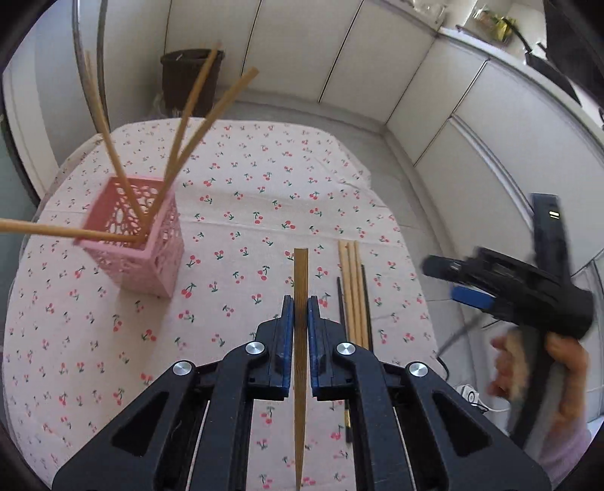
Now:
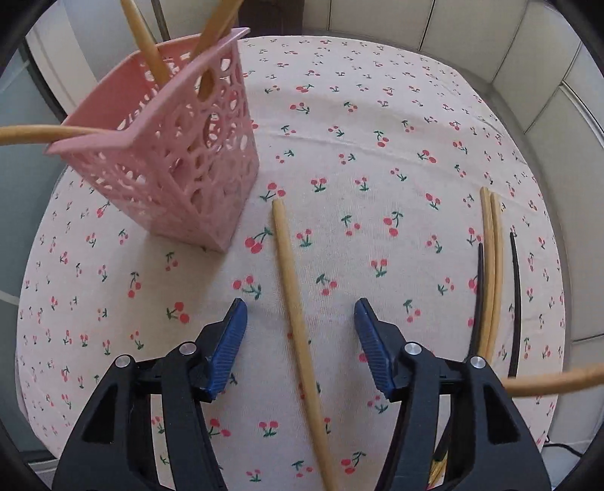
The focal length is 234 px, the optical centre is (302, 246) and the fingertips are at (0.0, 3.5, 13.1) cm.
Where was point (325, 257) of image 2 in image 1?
[225, 296]
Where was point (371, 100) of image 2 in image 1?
[253, 188]
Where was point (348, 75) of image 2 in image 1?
[240, 165]
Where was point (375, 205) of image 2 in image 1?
[252, 263]
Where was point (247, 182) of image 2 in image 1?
[179, 257]
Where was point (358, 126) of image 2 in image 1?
[243, 210]
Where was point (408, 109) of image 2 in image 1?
[279, 190]
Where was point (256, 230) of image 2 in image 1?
[186, 285]
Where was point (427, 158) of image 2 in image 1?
[288, 226]
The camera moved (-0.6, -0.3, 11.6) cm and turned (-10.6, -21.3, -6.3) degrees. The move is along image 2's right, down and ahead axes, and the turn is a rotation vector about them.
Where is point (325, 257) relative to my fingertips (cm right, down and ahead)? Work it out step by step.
Same point in image 1: (225, 296)
Lens distortion: too large to triangulate
Depth ≈ 13.6 cm
Right of the camera = (x − centre x) × depth / focal length = (325 − 302) × 13.6 / 234 = 1.3 cm
Down from the camera = (y − centre y) × depth / focal length = (257 − 246) × 13.6 / 234 = 0.6 cm
Offset = (right, down, depth) − fingertips = (1.3, 0.6, 13.6) − (0.0, 3.5, 13.1) = (1.3, -2.9, 0.5) cm
Between the fingers? no
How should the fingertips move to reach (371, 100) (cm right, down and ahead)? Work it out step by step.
Same point in image 1: (253, 188)
Lens distortion: too large to triangulate
Depth ≈ 18.0 cm
Right of the camera ≈ 6.5 cm
Down from the camera ≈ -13.6 cm
Offset = (right, down, depth) − fingertips = (6.5, -13.6, 18.0) − (0.0, 3.5, 13.1) = (6.5, -17.1, 4.9) cm
Between the fingers? no
